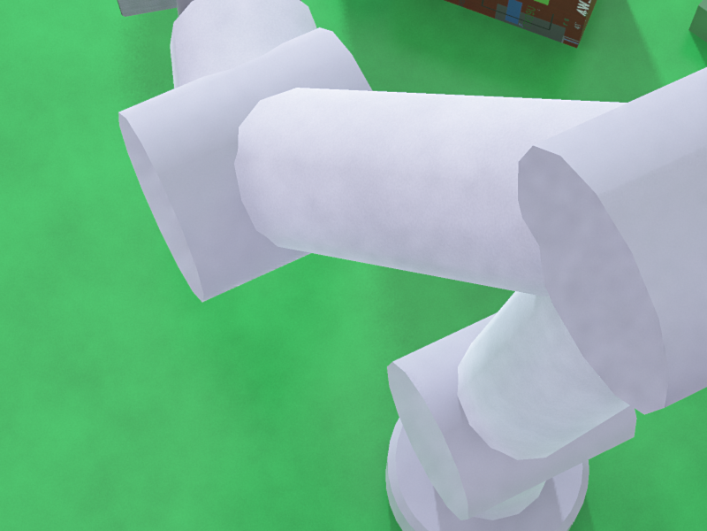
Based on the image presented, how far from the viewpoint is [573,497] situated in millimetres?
859

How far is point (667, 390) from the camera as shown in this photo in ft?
1.427

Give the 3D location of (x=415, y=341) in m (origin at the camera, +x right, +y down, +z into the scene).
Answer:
(0.035, 0.043, 0.929)

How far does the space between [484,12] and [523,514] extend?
325mm

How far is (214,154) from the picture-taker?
2.018 feet

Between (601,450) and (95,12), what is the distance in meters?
0.440

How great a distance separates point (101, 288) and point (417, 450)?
0.781 ft

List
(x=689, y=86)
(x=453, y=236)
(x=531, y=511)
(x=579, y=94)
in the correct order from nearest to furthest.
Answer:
(x=689, y=86), (x=453, y=236), (x=531, y=511), (x=579, y=94)

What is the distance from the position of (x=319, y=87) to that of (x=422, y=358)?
0.565 ft

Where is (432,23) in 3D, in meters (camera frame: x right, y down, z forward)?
(0.049, -0.149, 1.010)

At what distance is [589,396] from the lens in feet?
1.906

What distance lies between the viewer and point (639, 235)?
0.418 meters

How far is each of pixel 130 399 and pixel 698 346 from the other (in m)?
0.532

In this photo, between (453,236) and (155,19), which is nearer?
(453,236)

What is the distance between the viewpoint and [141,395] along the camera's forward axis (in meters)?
0.913

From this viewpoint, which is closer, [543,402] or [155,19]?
[543,402]

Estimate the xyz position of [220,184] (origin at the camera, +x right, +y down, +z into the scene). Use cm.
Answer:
(-5.0, -3.0, 61.5)

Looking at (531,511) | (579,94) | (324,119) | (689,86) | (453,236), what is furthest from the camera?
(579,94)

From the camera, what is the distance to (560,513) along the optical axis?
2.807ft

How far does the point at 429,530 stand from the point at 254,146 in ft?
1.025

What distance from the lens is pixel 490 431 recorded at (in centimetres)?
70.8

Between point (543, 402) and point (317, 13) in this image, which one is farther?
point (317, 13)

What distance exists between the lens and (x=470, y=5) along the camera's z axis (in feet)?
3.312
